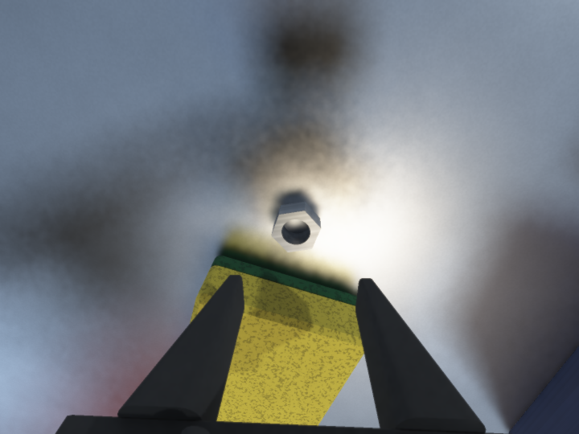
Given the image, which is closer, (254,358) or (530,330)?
(254,358)

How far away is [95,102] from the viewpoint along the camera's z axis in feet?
0.34

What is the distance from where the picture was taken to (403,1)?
0.287 feet

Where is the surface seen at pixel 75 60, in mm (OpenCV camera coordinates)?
(-68, -50, 99)

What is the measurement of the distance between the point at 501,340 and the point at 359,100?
0.13 metres

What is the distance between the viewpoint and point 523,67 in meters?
0.09

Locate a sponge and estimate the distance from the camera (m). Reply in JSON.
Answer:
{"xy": [285, 345], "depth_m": 0.114}

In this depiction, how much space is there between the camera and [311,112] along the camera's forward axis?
0.10 metres

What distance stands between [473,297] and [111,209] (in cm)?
15.3

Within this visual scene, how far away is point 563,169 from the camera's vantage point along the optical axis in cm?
10.6

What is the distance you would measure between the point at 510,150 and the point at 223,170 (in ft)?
0.32

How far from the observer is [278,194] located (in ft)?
0.38

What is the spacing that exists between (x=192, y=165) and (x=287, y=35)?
5.3cm

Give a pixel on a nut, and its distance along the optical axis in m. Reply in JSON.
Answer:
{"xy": [296, 238], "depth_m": 0.119}

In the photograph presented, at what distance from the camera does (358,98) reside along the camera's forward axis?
3.92 inches

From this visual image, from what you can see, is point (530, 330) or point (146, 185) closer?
point (146, 185)

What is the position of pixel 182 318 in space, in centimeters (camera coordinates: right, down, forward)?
(-5.0, 4.8, 14.7)

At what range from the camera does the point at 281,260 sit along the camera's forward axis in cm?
12.9

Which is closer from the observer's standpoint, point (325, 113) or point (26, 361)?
point (325, 113)
